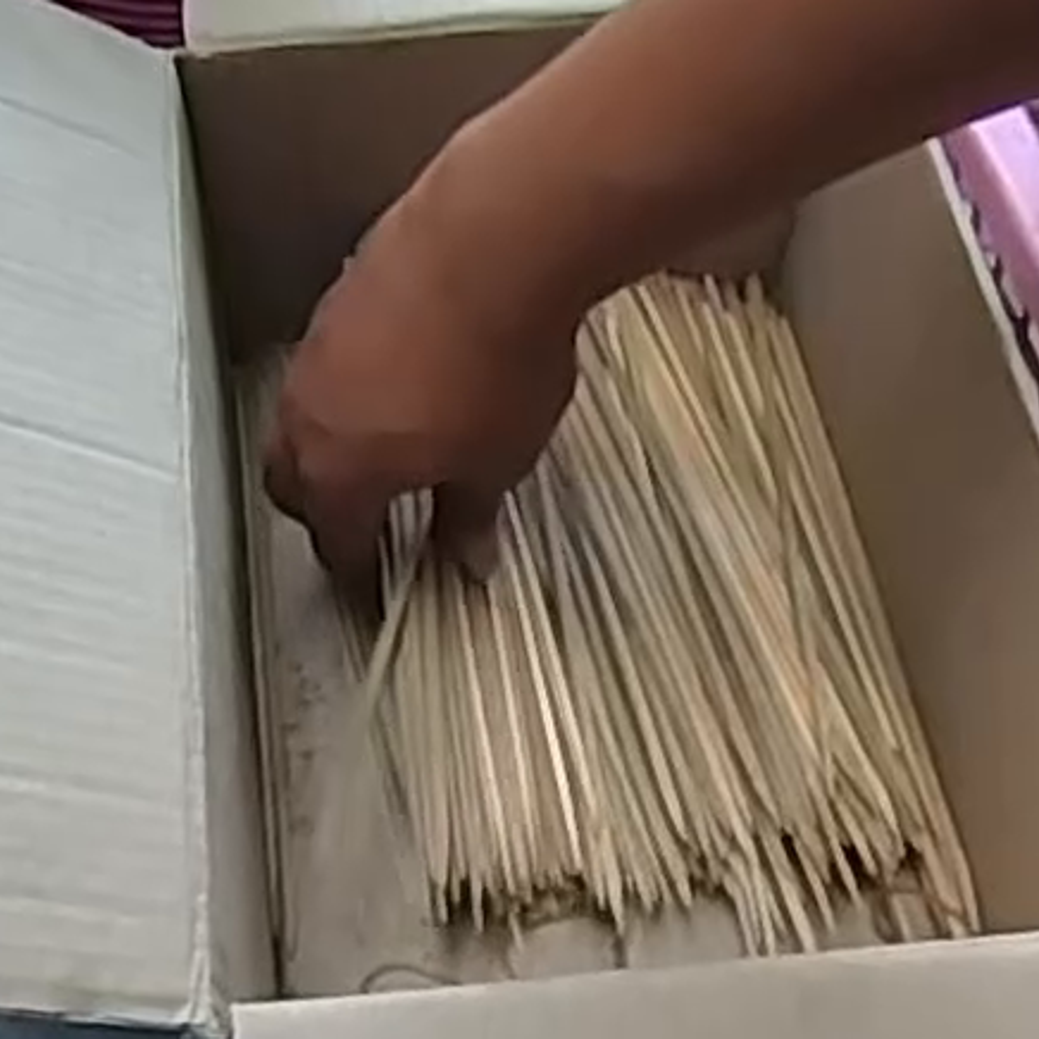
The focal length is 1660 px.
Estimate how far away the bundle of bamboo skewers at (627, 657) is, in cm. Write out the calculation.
Endpoints: (605, 300), (816, 945)
Physical size ≈ 21.5 cm
Apparent size = √((816 - 605)² + (945 - 300)²) = 679 px
Depth = focal length × physical size / apparent size = 1660 × 21.5 / 679 = 52.6 cm
